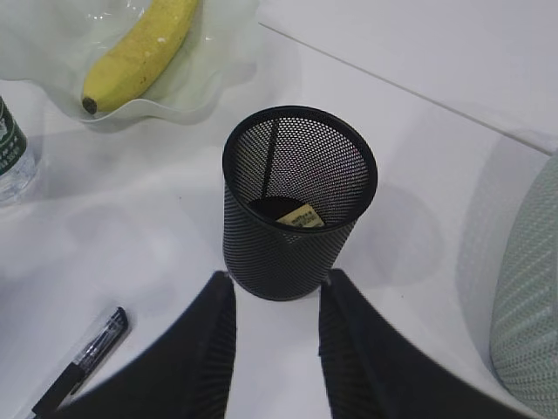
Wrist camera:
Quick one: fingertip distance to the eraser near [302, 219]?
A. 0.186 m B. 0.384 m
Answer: A. 0.186 m
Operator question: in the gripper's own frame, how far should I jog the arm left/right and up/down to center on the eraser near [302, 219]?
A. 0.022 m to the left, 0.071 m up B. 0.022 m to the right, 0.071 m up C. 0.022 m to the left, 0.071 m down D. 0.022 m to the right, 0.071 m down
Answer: D. 0.022 m to the right, 0.071 m down
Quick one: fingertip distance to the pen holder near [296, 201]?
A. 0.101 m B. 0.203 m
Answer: B. 0.203 m
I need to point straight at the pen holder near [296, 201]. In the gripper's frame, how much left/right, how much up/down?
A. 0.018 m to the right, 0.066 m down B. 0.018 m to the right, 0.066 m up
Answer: A. 0.018 m to the right, 0.066 m down
